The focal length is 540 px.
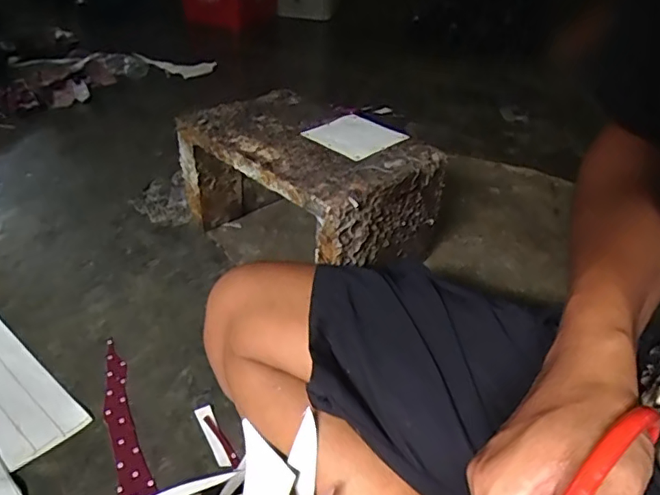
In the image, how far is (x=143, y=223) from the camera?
84.0 cm

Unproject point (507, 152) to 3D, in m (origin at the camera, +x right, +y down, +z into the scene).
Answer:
(0.365, -0.196, 1.106)

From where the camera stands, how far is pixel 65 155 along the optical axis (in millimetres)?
1068

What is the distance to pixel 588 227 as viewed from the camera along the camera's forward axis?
1.213ft

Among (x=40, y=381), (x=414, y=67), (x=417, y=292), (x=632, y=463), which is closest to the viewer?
(x=632, y=463)

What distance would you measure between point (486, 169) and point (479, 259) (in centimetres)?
28.5

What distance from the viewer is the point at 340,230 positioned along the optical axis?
574 mm

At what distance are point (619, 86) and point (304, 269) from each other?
106.2 centimetres

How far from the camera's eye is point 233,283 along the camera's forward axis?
504 millimetres

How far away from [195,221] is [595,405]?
25.58 inches

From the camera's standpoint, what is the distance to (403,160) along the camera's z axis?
2.134ft

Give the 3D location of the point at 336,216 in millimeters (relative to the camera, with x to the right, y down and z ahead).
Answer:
(6, -33, 565)

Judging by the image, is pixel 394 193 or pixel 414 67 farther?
pixel 414 67

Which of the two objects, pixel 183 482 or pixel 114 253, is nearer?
pixel 183 482

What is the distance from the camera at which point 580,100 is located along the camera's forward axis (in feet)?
4.05

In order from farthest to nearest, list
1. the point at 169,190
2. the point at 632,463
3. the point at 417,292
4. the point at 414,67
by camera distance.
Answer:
the point at 414,67 > the point at 169,190 > the point at 417,292 > the point at 632,463

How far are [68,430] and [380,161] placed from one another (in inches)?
17.38

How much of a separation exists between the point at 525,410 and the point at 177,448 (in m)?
0.36

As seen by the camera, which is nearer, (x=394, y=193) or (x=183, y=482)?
(x=183, y=482)

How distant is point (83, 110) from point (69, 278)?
62.8cm

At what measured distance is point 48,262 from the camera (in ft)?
2.50

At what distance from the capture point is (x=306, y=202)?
590 mm

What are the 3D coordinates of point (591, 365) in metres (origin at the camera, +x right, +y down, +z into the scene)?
(0.134, 0.060, 0.275)
